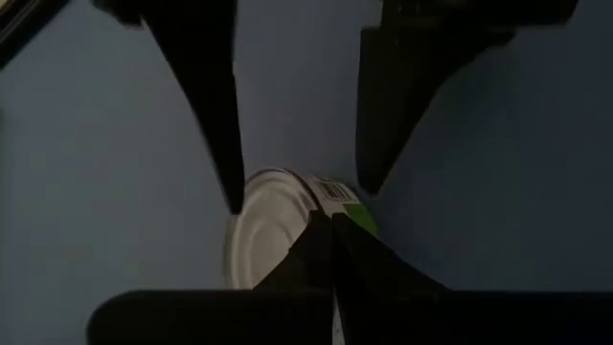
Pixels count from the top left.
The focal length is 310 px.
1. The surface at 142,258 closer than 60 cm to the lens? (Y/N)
Y
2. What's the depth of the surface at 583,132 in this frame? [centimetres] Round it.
That's 14 cm.
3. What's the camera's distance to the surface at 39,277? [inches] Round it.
I'd say 11 in.
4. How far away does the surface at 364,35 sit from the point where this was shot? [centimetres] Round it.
About 14 cm.
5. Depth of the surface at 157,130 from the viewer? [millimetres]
It's 259 mm away.
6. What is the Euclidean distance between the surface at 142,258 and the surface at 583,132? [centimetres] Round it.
~28 cm
